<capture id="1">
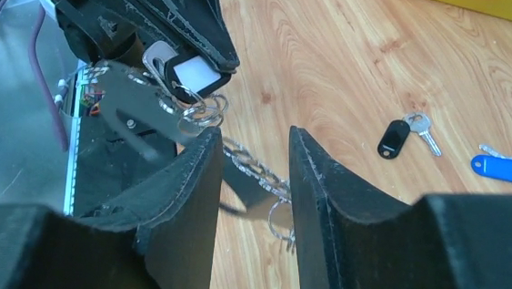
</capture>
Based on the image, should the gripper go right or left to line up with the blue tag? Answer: right
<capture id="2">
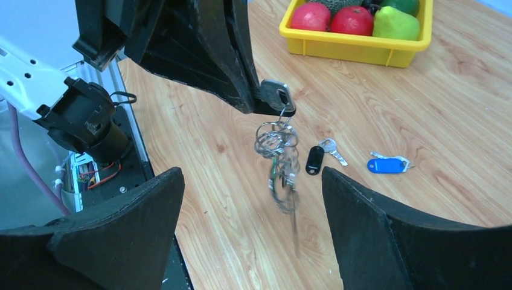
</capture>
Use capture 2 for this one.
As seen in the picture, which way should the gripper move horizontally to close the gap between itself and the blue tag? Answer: right
